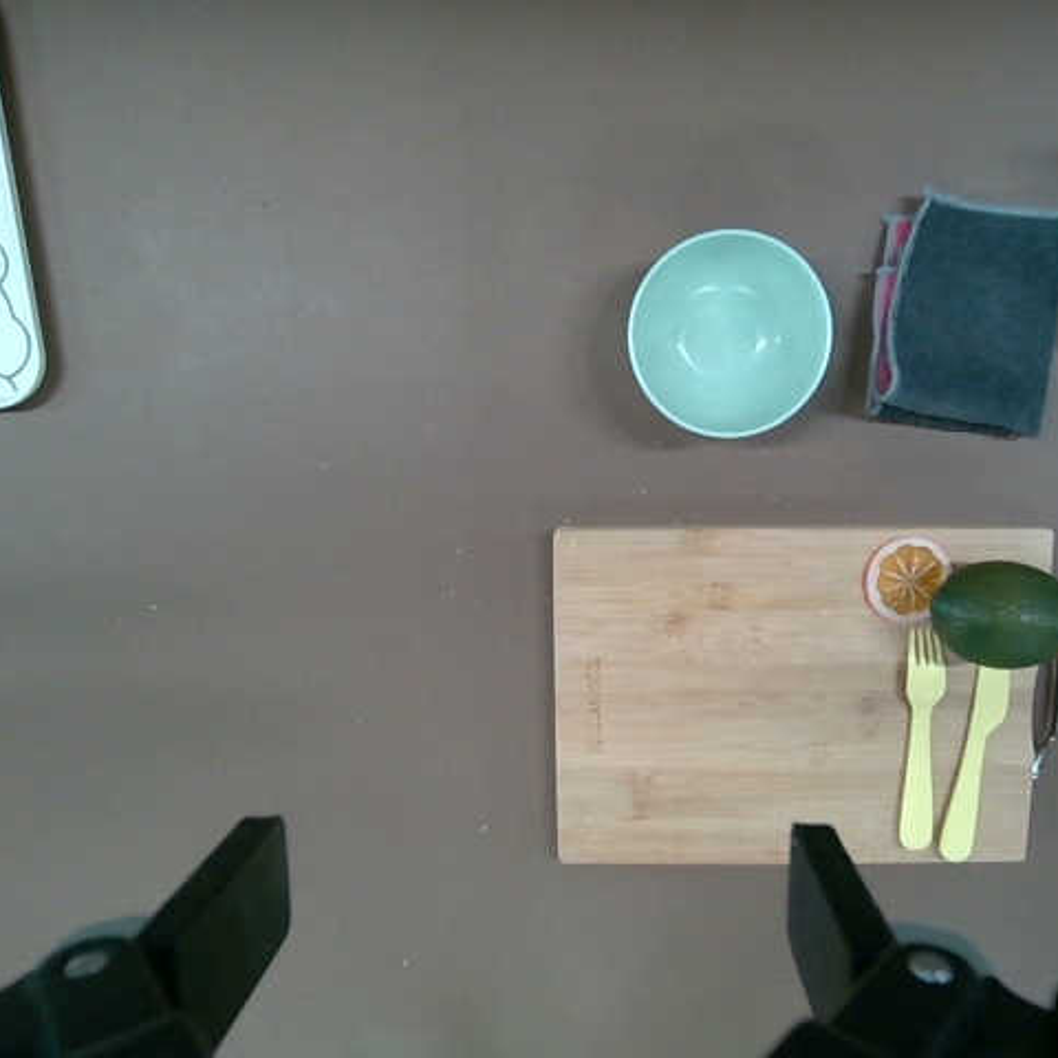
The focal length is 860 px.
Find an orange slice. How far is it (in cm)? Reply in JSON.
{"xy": [909, 567], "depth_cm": 55.7}
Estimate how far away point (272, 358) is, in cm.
55.9
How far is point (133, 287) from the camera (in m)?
0.553
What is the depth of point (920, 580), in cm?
55.7
